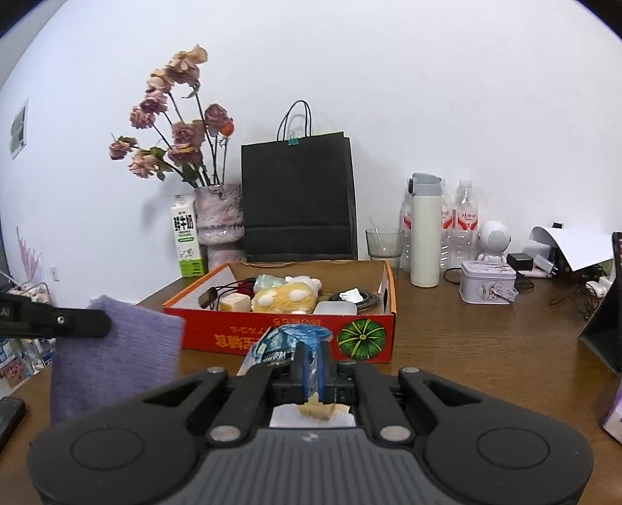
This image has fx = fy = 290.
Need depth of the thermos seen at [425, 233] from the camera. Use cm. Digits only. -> 52.4
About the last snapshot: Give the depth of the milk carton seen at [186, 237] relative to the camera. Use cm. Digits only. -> 70.8
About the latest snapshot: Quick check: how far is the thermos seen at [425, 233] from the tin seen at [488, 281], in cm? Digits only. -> 15.3
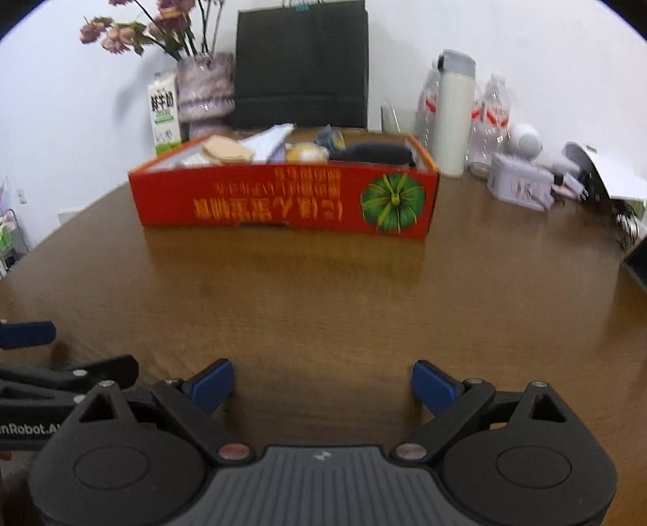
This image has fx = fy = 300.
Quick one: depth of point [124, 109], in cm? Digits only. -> 58.5
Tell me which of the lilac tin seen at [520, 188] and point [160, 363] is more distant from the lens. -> lilac tin seen at [520, 188]
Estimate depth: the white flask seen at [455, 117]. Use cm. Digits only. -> 40.1
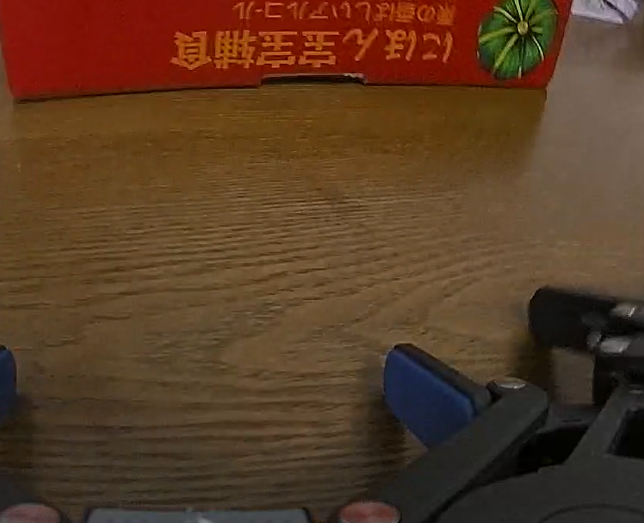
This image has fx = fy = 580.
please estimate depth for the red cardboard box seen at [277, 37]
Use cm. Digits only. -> 26.8
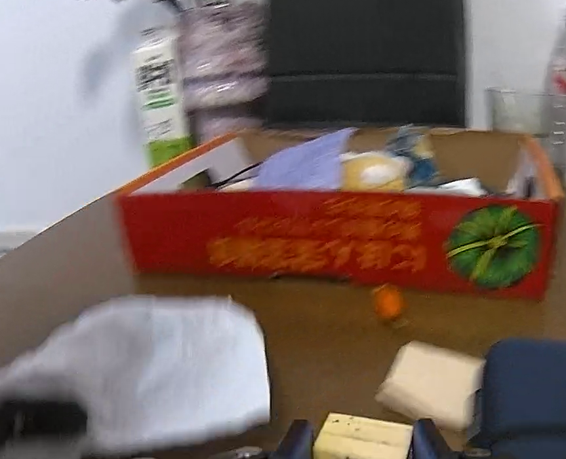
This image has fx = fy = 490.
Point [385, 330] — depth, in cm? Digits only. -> 27.0
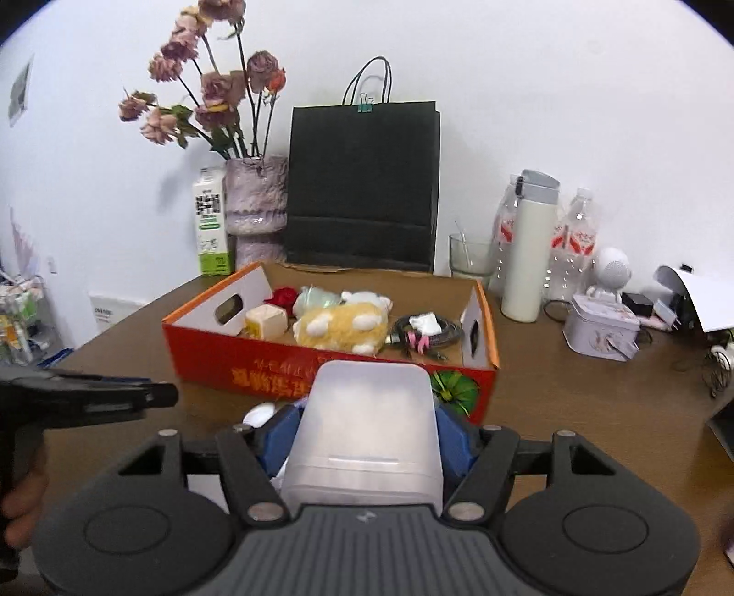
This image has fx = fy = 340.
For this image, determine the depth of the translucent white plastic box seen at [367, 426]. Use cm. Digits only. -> 10.5
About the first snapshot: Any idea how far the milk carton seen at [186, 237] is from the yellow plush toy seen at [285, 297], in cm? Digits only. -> 41.7
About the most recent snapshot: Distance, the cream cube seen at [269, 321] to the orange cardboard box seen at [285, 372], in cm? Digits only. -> 13.5
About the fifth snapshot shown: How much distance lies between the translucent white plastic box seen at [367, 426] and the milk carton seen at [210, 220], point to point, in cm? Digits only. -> 64.0
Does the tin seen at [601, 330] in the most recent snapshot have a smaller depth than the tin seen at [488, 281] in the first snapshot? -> yes
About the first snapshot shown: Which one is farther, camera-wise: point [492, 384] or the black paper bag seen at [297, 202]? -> black paper bag seen at [297, 202]
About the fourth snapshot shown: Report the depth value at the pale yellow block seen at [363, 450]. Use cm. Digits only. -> 12.3
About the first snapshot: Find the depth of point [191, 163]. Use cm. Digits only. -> 56.8
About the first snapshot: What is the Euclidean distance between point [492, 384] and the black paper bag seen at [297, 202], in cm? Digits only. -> 49.9
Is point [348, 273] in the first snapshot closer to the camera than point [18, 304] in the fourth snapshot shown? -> no
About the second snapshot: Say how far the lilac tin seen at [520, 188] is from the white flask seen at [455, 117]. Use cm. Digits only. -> 15.5
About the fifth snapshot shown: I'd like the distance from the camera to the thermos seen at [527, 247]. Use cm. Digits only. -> 44.3
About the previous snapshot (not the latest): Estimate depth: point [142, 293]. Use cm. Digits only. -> 35.7
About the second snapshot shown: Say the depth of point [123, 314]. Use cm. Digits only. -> 19.0
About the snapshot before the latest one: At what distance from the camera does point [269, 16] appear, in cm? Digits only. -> 58.8
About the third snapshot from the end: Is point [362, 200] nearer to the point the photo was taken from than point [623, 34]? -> yes
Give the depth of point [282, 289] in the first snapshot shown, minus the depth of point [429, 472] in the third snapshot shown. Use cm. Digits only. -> 37.9
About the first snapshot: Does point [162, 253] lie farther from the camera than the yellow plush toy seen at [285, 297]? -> yes
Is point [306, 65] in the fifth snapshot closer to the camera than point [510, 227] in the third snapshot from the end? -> no
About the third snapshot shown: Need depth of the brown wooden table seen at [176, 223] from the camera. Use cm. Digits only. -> 20.1
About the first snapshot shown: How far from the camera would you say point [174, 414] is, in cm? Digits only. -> 5.9
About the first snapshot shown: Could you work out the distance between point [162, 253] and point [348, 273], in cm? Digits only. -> 65.9
